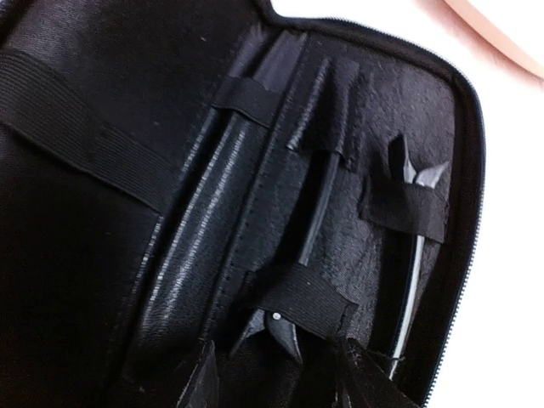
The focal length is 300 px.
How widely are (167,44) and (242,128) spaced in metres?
0.05

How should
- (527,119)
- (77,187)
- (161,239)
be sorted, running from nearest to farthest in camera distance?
(77,187) < (161,239) < (527,119)

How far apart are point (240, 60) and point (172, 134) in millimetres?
50

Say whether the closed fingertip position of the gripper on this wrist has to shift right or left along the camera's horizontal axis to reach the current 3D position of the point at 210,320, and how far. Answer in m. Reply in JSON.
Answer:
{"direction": "left", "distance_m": 0.024}

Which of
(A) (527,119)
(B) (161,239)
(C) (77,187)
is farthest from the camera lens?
(A) (527,119)

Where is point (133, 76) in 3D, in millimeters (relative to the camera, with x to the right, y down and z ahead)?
(-50, -45, 92)

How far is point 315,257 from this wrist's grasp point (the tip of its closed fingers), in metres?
0.04

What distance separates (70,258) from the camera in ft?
0.26

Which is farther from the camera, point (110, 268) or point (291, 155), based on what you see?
point (291, 155)

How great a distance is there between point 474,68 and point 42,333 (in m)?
0.26

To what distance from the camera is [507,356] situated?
0.359 feet

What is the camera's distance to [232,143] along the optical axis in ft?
0.38

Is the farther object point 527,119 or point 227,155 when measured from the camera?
point 527,119

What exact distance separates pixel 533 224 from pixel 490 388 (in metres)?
0.09

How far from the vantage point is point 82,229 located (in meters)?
0.08

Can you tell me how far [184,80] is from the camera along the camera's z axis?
0.11 metres

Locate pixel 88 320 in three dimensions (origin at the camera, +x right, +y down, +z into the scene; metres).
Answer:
(-0.063, 0.040, 0.084)

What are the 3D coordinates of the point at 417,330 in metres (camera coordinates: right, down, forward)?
(0.054, 0.047, 0.097)

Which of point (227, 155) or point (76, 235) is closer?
point (76, 235)

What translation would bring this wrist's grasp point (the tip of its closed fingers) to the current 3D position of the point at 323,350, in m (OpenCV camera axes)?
(0.017, 0.001, 0.002)

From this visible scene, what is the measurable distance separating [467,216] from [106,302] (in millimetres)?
142

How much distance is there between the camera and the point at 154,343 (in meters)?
0.09

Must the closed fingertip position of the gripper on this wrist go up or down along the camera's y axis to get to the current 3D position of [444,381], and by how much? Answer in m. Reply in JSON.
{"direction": "down", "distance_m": 0.031}

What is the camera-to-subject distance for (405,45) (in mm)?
129

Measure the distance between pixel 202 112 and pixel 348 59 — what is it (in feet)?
0.24

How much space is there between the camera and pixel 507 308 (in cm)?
11.6

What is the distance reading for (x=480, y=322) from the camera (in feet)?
0.37
